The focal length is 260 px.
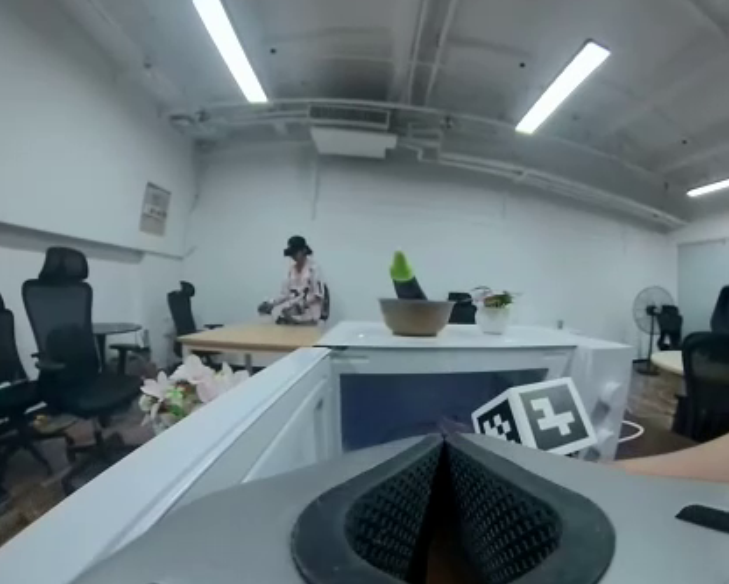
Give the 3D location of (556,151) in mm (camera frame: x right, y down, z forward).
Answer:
(2842, -2285, 3157)

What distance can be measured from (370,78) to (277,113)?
116.6cm

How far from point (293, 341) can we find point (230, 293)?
89.91 inches

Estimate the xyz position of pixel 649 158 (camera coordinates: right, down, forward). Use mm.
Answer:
(4536, -2409, 2550)

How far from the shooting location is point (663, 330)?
2.406 metres

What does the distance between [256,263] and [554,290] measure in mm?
4267

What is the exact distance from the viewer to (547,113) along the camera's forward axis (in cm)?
184.2

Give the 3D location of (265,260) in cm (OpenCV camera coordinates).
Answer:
(-133.9, -42.4, 362.7)

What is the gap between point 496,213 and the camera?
3.372m

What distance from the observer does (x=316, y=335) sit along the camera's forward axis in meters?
2.143

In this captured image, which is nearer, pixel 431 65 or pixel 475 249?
pixel 431 65

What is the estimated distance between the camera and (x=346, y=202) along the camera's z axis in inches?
140.85

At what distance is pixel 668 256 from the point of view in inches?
118.10

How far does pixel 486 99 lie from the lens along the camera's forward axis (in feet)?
8.957

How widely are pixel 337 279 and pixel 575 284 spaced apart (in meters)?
3.552

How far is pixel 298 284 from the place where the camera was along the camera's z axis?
2.872 m

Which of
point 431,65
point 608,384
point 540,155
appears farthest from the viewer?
point 540,155

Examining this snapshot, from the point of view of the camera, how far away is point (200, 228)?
3710mm

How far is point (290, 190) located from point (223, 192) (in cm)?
101.8

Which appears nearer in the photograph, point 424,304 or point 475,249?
point 424,304

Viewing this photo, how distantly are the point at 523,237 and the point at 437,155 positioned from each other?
5.564 feet

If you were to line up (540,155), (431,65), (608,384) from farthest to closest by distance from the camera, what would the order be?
1. (540,155)
2. (431,65)
3. (608,384)

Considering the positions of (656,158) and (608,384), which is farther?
(656,158)
